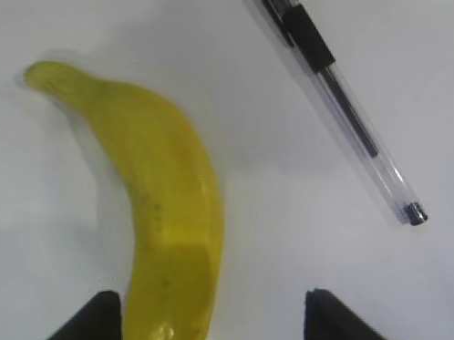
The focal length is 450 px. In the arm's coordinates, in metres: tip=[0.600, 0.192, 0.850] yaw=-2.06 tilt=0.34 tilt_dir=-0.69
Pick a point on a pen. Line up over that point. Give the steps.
Pen: at (291, 17)
Where the gripper would land: (204, 286)
Offset right in the image: about 0.039 m
Offset up in the image: about 0.109 m
Image right, in the arm's axes = (cos(yaw), sin(yaw)) = (cos(-2.06), sin(-2.06)) = (-0.470, -0.883)
Image up, in the arm's axes = (-sin(yaw), cos(yaw)) = (0.883, -0.470)
Move = offset right * image right + offset up * image up = 0.039 * (-0.470, -0.883) + 0.109 * (0.883, -0.470) = (0.078, -0.086) m
New position = tip + move = (0.600, 0.192) + (0.078, -0.086) = (0.678, 0.106) m
Length of the move = sqrt(0.078^2 + (-0.086)^2) = 0.116 m
Lined up before moving (within 0.02 m)? 0.116 >= 0.02, so no
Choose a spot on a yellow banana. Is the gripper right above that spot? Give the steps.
Yellow banana: at (153, 146)
Where the gripper would land: (204, 286)
Offset right in the image: about -0.019 m
Offset up in the image: about 0.051 m
Image right, in the arm's axes = (cos(yaw), sin(yaw)) = (cos(-2.06), sin(-2.06)) = (-0.470, -0.883)
Image up, in the arm's axes = (-sin(yaw), cos(yaw)) = (0.883, -0.470)
Move = offset right * image right + offset up * image up = -0.019 * (-0.470, -0.883) + 0.051 * (0.883, -0.470) = (0.054, -0.007) m
New position = tip + move = (0.600, 0.192) + (0.054, -0.007) = (0.654, 0.185) m
Length of the move = sqrt(0.054^2 + (-0.007)^2) = 0.054 m
Lined up (within 0.02 m)? 0.054 >= 0.02, so no
